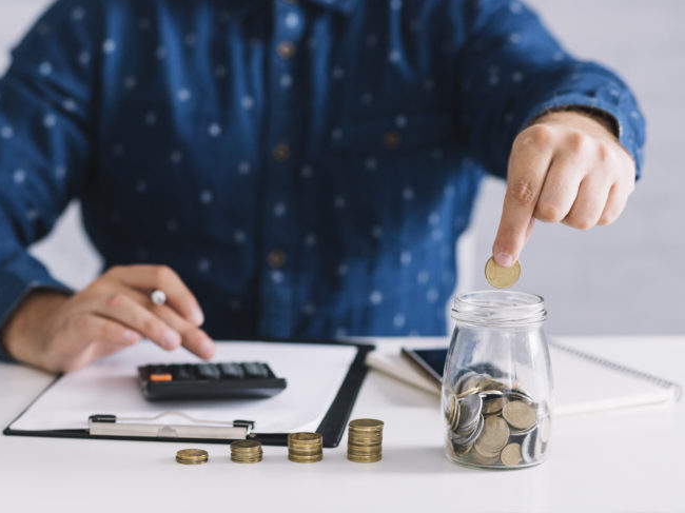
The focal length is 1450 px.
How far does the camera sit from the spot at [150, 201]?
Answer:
About 150.8 cm.
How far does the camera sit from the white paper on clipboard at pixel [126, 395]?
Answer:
About 104.3 cm.
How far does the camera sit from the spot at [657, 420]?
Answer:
About 100.2 cm.
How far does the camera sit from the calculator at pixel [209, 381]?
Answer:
About 101.2 cm.
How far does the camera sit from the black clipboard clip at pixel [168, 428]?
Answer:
About 95.9 cm.
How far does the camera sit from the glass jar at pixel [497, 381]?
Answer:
About 89.7 cm.
